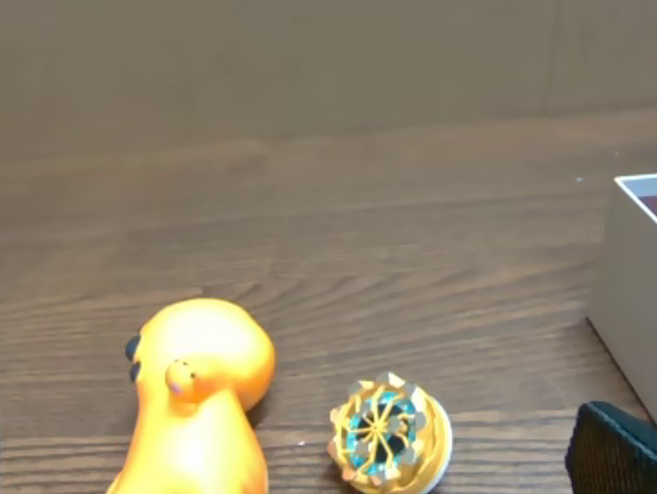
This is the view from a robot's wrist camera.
Which piece, left or right, would the orange dinosaur toy near (x=196, y=409) land in if the picture were sliced top to bottom at a point between the orange dinosaur toy near (x=196, y=409) and the small round gold toy near (x=392, y=436)?
Answer: left
To narrow the gap between the orange dinosaur toy near (x=196, y=409) and the small round gold toy near (x=392, y=436) by nudging only the small round gold toy near (x=392, y=436), which side of the small round gold toy near (x=392, y=436) do you touch, right or left, in the camera's view?
Answer: right
